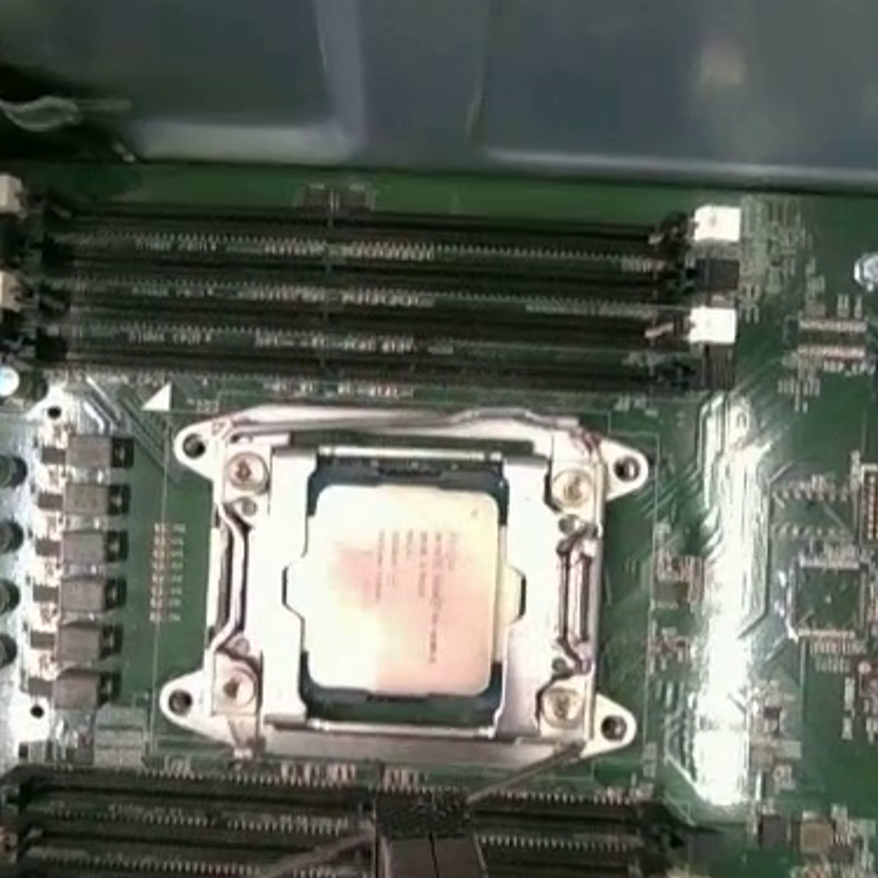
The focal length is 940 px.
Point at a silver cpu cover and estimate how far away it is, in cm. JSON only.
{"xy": [404, 559], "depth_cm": 19.5}
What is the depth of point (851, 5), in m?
0.135
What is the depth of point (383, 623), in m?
0.195
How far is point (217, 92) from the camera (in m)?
0.182
